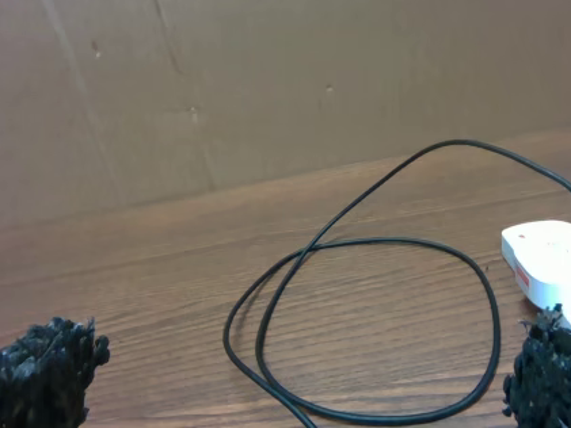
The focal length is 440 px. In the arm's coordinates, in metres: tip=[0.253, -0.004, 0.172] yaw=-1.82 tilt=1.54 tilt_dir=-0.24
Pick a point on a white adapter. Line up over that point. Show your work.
White adapter: at (556, 267)
Spot straight below the gripper: below the image
Gap right in the image ≈ 0.138 m
Gap up in the image ≈ 0.167 m
Image right, in the arm's axes = (cos(yaw), sin(yaw)) = (cos(-1.82), sin(-1.82)) = (-0.247, -0.969)
Image up, in the arm's axes = (-sin(yaw), cos(yaw)) = (0.969, -0.247)
Move = gap right × image right + gap up × image up = 0.138 × (-0.247, -0.969) + 0.167 × (0.969, -0.247) = (0.128, -0.175) m
Goal = tip + move = (0.253, -0.004) + (0.128, -0.175) = (0.381, -0.179) m
Distance to move = √(0.128² + (-0.175)²) = 0.217 m
Lined up before the move (within 0.02 m)? 0.217 ≥ 0.02, so no
